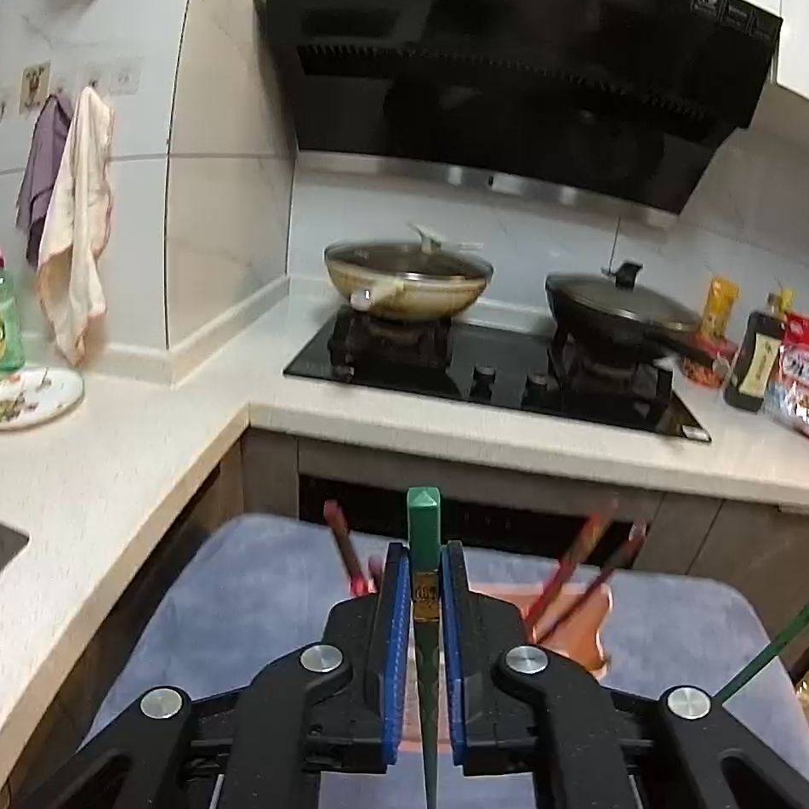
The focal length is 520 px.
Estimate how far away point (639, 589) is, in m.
0.585
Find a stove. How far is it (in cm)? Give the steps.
Pixel: (458, 361)
Endpoints: (315, 335), (677, 395)
Apparent size = √((677 - 315)² + (395 - 335)²) = 367 px
Physical size ≈ 71.7 cm
Distance from the camera = focal length × physical size / apparent size = 520 × 71.7 / 367 = 101.6 cm
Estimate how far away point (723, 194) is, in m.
1.065
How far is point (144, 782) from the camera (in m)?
0.048
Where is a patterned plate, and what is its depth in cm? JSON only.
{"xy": [32, 395], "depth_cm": 64.4}
